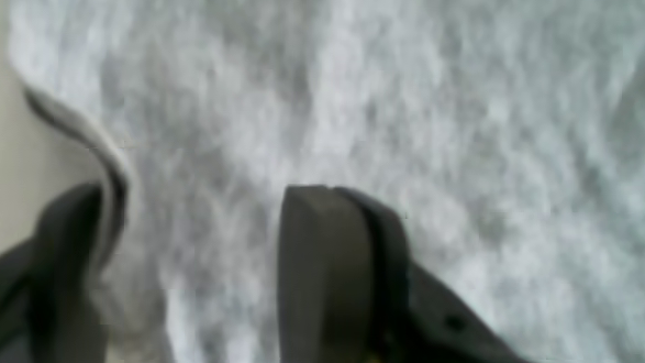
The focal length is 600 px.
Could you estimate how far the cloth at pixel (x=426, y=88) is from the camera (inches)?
6.3in
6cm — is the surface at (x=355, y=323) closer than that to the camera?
no
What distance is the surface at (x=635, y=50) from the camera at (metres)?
0.186m
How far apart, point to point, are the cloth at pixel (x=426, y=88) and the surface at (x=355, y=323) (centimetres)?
8.9cm
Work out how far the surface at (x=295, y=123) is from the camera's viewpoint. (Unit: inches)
5.7in
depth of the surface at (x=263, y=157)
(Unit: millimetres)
139mm
